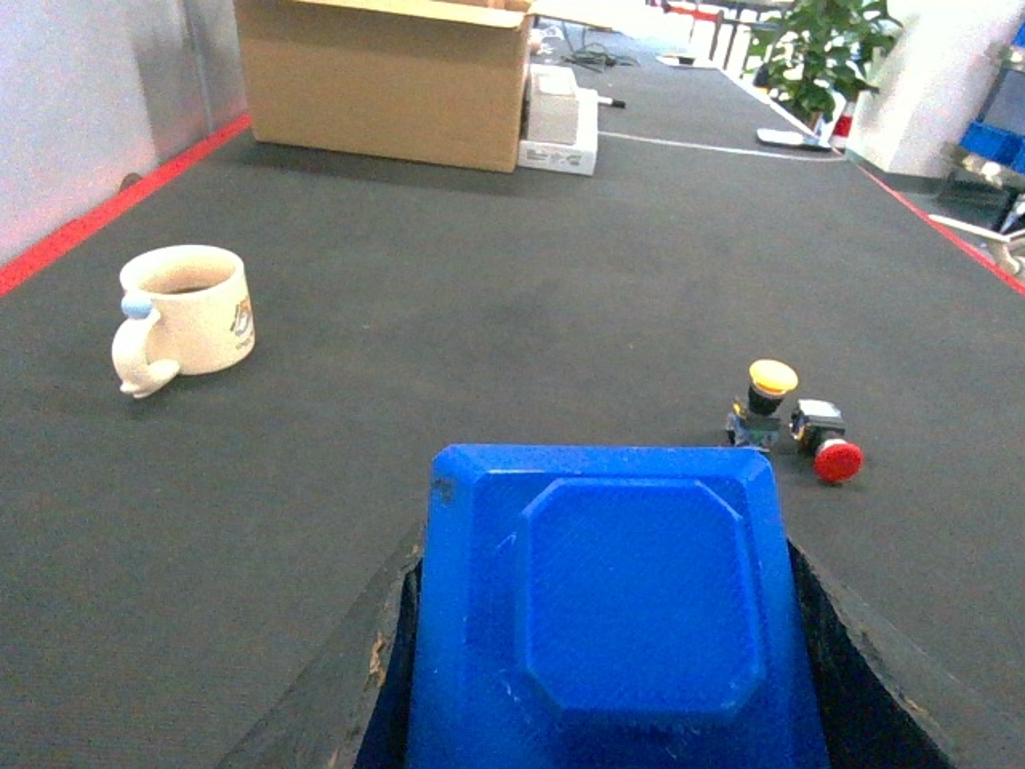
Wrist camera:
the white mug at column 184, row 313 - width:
4.4 inches
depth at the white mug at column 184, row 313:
21.2 inches
